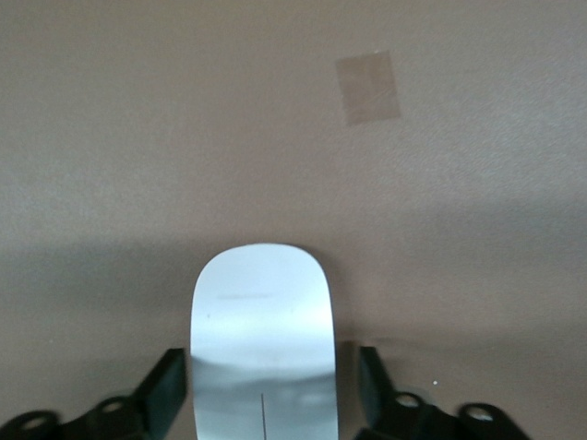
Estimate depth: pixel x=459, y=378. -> About 15.3 centimeters.
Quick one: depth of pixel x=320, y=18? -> About 15.2 centimeters.
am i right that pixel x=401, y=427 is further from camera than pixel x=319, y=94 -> No.
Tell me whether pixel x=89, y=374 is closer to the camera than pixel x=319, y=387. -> No.
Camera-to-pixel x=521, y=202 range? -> About 15.0 centimeters.
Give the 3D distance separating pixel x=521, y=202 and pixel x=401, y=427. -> About 10.8 centimeters.
